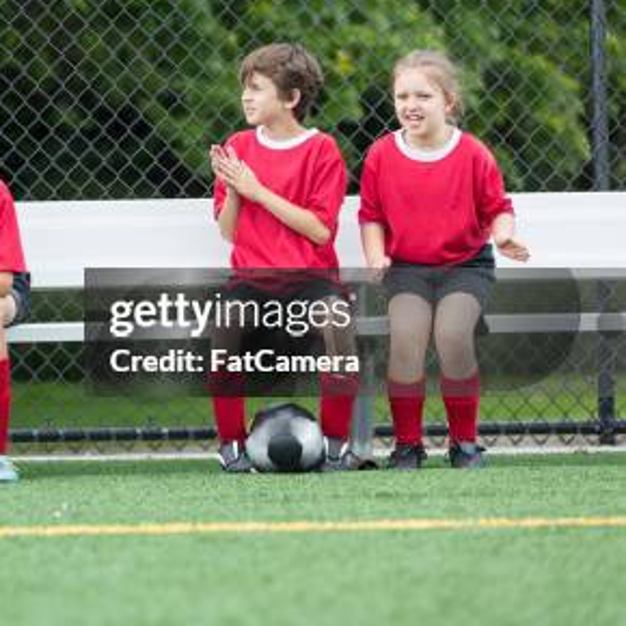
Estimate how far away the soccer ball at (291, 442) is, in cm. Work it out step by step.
Edge pixels: (246, 441), (326, 441)
Physical size ≈ 22.9 cm
Size in pixels = 326 - 246 = 80 px
Focal length ≈ 4570 px
Depth = focal length · physical size / size in pixels = 4570 · 22.9 / 80 = 1308.2 cm
